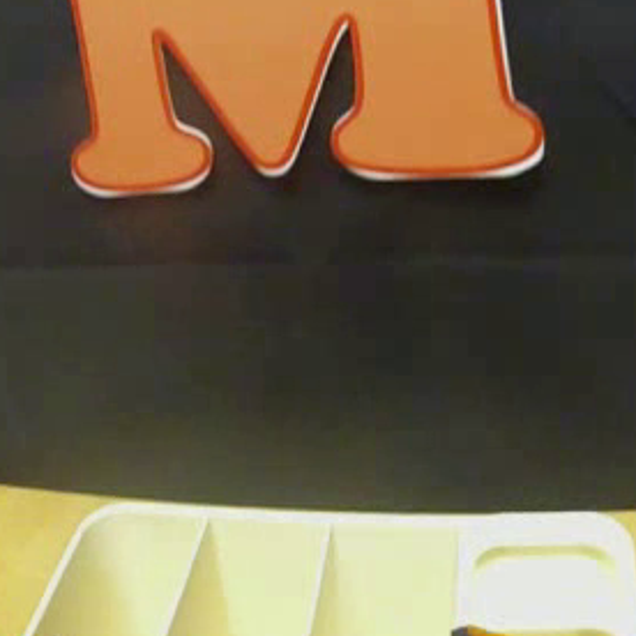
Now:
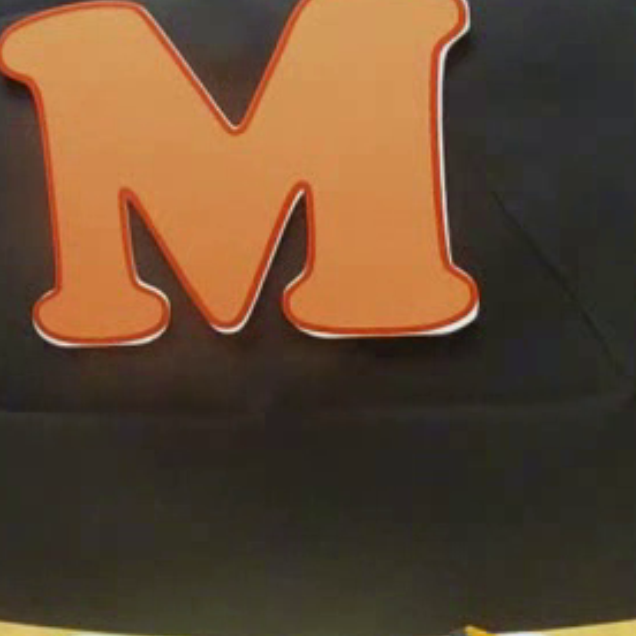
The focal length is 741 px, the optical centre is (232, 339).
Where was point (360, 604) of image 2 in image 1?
[417, 467]
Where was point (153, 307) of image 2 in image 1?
[194, 151]
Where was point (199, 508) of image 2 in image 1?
[252, 369]
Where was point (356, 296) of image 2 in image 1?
[410, 133]
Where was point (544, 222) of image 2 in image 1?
[612, 60]
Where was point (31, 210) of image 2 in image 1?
[65, 62]
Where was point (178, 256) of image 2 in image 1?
[218, 97]
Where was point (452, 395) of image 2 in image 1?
[519, 245]
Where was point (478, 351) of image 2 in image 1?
[545, 198]
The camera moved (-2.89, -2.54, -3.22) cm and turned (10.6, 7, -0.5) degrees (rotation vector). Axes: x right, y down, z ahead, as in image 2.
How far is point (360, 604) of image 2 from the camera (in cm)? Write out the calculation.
Same point in image 1: (417, 467)
Lens distortion: too large to triangulate
Depth by eye ≈ 60.5 cm
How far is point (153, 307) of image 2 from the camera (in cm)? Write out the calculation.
Same point in image 1: (194, 151)
Lens distortion: too large to triangulate
Depth by eye ≈ 54.7 cm
